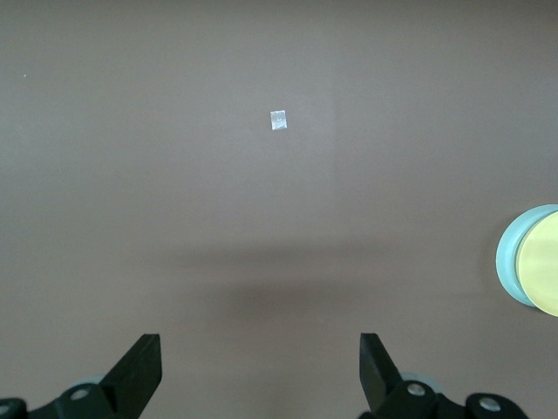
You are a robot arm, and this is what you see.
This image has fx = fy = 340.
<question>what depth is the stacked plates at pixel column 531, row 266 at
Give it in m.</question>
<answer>0.536</answer>
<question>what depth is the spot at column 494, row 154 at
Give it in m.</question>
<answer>0.558</answer>
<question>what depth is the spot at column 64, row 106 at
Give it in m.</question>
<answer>0.552</answer>
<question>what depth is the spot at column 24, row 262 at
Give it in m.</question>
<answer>0.590</answer>
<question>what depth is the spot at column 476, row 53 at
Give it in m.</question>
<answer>0.535</answer>
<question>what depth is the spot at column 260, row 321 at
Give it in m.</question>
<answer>0.602</answer>
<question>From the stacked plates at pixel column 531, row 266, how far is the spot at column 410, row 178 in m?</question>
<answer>0.236</answer>
